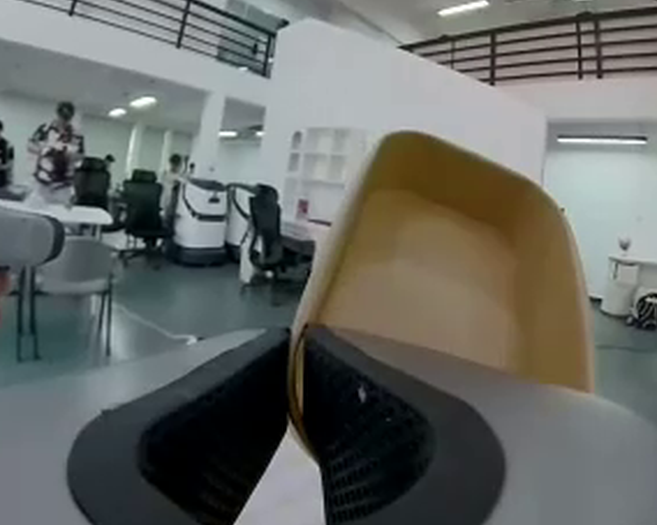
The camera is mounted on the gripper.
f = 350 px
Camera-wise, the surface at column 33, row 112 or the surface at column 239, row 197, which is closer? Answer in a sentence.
That's the surface at column 239, row 197.
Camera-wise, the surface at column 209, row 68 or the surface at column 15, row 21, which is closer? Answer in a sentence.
That's the surface at column 15, row 21.
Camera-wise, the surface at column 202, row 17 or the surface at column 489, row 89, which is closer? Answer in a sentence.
That's the surface at column 489, row 89.
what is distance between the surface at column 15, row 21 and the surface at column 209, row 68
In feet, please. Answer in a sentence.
That's roughly 8.6 feet.
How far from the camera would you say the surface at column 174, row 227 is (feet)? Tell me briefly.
Approximately 13.1 feet.
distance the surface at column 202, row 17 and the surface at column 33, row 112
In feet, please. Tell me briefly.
Roughly 16.2 feet.
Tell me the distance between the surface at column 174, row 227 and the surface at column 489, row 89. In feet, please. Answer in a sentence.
I'd say 12.3 feet.
